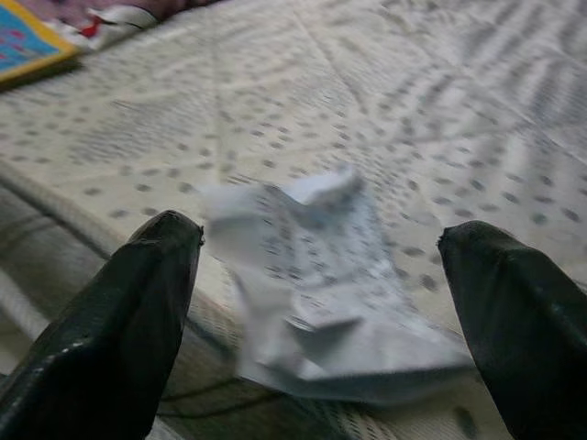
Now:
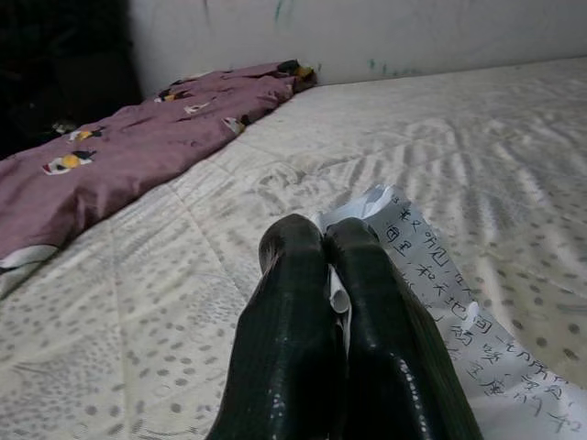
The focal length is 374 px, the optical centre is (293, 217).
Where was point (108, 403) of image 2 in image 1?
[199, 146]
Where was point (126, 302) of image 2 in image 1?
[222, 74]
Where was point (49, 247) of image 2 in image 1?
[149, 14]
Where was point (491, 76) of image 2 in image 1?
out of view
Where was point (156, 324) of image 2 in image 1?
[253, 97]
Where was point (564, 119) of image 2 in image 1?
out of view
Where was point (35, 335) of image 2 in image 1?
[130, 84]
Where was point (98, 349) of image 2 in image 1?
[191, 104]
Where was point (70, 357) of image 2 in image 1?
[163, 104]
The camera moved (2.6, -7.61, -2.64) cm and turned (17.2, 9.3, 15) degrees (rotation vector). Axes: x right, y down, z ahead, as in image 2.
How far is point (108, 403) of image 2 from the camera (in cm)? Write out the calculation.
Same point in image 1: (199, 146)
Lens distortion: small
With the camera's turn undone = (199, 146) rotated by (-17.2, -9.3, -15) degrees = (130, 294)
Shift in y = 294 - 403 = -109 px
Pixels from centre = 294 - 217 = 77 px
Depth = (focal length * move down - pixels from centre * move ahead) / shift = (374 * (-7.61) - 77 * (-2.64)) / (-109) = (-2846.14 - (-203.28)) / (-109) = -2642.86 / (-109) = 24.2 cm
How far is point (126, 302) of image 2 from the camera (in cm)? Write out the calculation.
Same point in image 1: (222, 74)
Lens distortion: small
With the camera's turn undone = (222, 74) rotated by (-17.2, -9.3, -15) degrees = (143, 218)
Shift in y = 218 - 302 = -84 px
Pixels from centre = 218 - 217 = 1 px
Depth = (focal length * move down - pixels from centre * move ahead) / shift = (374 * (-7.61) - 1 * (-2.64)) / (-84) = (-2846.14 - (-2.64)) / (-84) = -2843.5 / (-84) = 33.9 cm
